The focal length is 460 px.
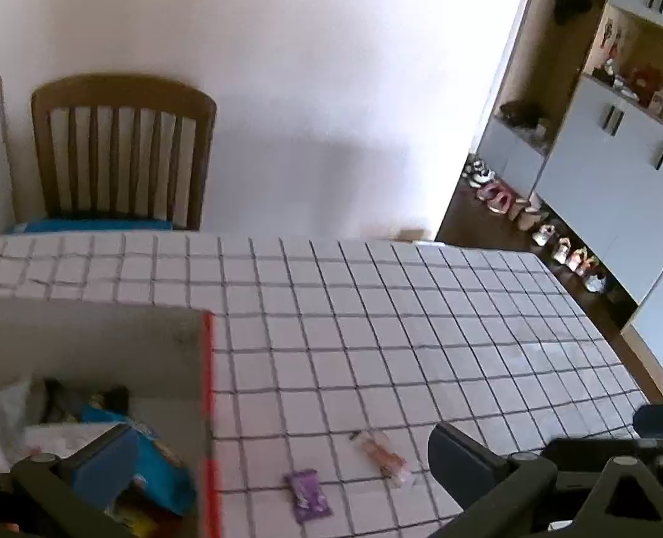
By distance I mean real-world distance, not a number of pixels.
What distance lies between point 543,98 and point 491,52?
188.9 cm

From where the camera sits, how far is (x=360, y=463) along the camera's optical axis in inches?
13.67

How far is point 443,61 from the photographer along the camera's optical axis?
1093 mm

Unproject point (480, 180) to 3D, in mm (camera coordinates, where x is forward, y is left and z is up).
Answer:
(2701, -909, 549)

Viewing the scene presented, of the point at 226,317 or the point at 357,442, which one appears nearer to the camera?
the point at 357,442

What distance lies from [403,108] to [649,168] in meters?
1.404

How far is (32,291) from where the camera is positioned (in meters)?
0.394

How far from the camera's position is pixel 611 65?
1989mm

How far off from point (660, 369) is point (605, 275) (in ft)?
1.927

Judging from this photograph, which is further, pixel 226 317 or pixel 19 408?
pixel 226 317

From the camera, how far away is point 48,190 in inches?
38.09

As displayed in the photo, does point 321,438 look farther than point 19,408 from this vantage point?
Yes

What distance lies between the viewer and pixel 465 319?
1.720ft

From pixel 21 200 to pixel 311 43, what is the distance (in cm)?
80.7

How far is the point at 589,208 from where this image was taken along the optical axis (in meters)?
2.116

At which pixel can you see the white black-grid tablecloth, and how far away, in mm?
(414, 339), 478 mm

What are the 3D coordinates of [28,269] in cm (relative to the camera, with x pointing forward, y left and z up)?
(41.6, 31.7, 0.7)

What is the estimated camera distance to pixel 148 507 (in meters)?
0.228

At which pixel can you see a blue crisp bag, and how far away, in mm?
(160, 466), 230 mm
